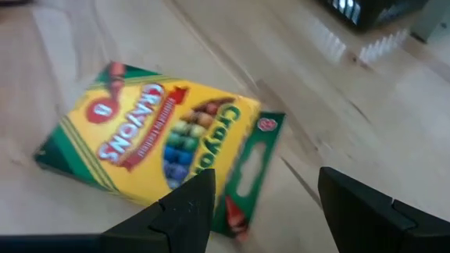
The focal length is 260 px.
If I'm looking through this camera, how far away is the Crayola crayon box near (155, 127) in meters? Answer in JSON. -> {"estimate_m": 0.132}
Based on the hand-eye camera, up or down to aim at the Crayola crayon box near (155, 127)? Answer in JSON. -> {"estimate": "up"}
side-to-side offset of the Crayola crayon box near (155, 127) from fingertips
I need it in meters. Answer in JSON. Positive means right. -> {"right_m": -0.060}
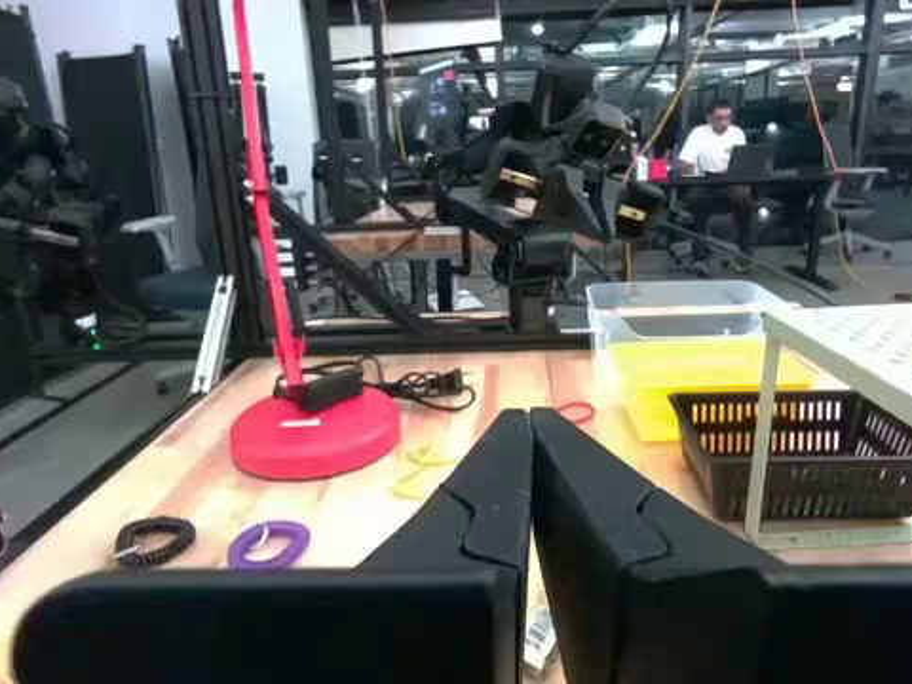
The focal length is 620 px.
If I'm looking through this camera, how far away is the black basket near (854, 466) in meters? Answer in JSON. -> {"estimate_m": 0.389}
Based on the hand-eye camera, up or down to aim at the black basket? Answer in JSON. -> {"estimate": "down"}
side-to-side offset of the black basket from fingertips
I need it in meters. Answer in JSON. Positive means right. -> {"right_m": 0.226}
